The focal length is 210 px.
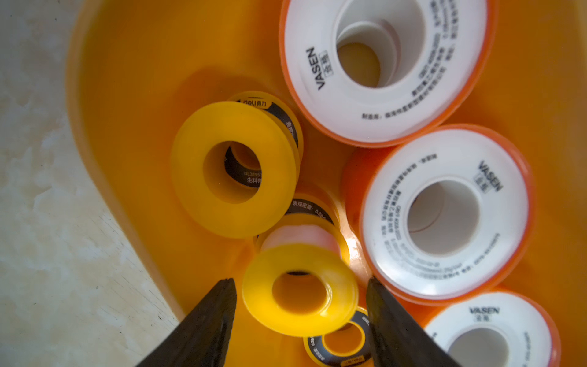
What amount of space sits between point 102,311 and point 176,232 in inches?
6.13

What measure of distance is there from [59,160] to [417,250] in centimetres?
22.5

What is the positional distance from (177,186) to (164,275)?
0.111ft

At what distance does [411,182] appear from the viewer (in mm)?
80

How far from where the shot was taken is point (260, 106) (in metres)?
0.102

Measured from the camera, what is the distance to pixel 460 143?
0.078m

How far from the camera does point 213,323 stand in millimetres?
79

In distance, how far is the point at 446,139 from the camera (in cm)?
7.8

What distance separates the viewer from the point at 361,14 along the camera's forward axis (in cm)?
8.2

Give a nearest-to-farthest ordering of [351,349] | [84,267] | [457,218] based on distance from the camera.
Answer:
[457,218] → [351,349] → [84,267]

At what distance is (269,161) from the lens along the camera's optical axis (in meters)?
0.088

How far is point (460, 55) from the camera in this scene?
0.070 m

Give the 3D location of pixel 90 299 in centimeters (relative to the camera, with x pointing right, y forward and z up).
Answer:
(-16.5, 16.5, -9.2)

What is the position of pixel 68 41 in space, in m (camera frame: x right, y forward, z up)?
(-0.139, 0.125, 0.078)

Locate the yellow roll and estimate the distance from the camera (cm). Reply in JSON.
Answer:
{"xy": [298, 262], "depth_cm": 8.6}

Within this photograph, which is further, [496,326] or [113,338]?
[113,338]

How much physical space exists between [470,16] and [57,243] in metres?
0.273

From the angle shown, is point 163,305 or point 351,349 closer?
point 351,349
